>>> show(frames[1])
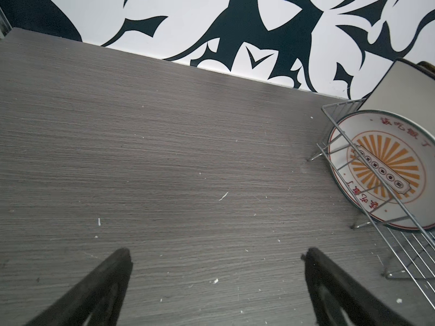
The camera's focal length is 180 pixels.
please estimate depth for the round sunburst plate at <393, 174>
30 cm
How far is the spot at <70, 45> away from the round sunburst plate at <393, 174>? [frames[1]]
67 cm
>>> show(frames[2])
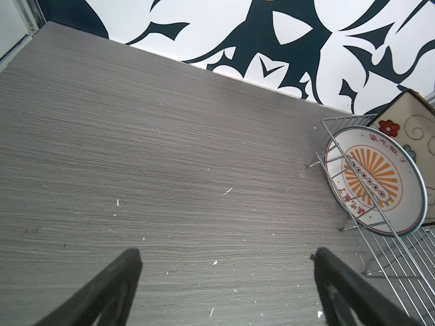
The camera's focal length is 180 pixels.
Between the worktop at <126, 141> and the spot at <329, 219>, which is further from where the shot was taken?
The spot at <329, 219>
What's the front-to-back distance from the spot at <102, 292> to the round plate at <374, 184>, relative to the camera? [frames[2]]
26 cm
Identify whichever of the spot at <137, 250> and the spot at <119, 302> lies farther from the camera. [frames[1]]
The spot at <137, 250>
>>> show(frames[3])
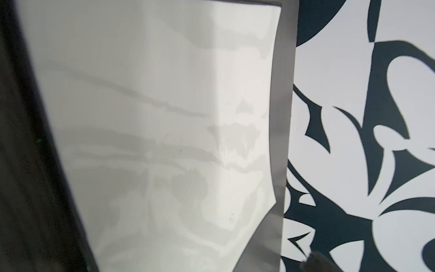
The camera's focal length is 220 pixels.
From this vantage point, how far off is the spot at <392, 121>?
41 cm
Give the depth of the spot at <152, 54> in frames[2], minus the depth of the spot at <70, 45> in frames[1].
8 cm
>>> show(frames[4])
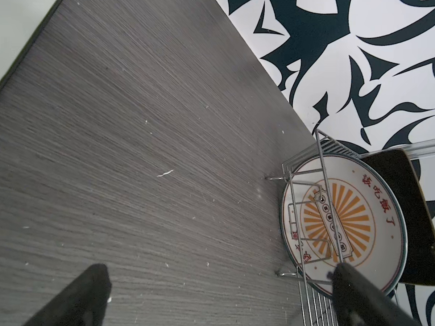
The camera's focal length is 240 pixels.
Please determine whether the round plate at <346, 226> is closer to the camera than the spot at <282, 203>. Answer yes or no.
Yes
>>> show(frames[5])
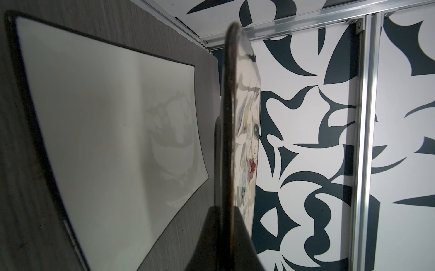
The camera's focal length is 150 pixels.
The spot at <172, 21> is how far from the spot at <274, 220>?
66 cm
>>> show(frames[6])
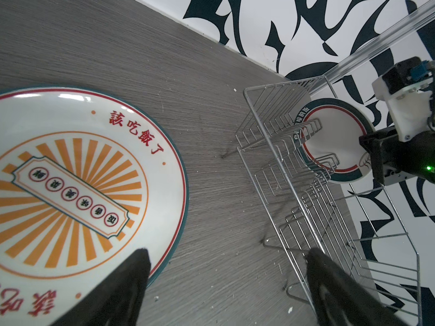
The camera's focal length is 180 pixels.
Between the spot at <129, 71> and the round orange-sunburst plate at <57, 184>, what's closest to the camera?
The round orange-sunburst plate at <57, 184>
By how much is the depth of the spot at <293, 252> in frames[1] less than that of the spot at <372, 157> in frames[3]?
14 cm
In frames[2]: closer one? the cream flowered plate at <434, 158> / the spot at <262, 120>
The cream flowered plate at <434, 158>
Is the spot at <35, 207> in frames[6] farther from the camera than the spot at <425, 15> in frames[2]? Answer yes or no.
No
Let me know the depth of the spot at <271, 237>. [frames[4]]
43 cm
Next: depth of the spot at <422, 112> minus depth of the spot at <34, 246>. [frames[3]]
32 cm
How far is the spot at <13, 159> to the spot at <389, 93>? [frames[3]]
50 cm
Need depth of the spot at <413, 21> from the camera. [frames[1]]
47 cm
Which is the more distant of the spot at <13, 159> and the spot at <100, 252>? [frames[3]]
The spot at <100, 252>
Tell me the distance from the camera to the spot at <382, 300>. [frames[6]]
54 cm
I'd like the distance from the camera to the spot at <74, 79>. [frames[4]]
21 cm
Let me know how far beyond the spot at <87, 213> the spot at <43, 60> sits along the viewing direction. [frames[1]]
10 cm
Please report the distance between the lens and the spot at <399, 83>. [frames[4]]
58 cm
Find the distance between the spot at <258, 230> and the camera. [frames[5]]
58 cm
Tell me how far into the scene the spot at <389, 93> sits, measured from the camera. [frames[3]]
40 cm
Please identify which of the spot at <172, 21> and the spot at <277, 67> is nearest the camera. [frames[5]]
The spot at <172, 21>
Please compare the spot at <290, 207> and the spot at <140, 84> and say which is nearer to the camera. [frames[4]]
The spot at <140, 84>
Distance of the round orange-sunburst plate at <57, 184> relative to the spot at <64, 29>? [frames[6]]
18 cm
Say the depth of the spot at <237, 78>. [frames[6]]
40 cm
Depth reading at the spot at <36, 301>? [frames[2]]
23 cm
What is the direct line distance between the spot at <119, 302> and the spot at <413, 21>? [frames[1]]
79 cm
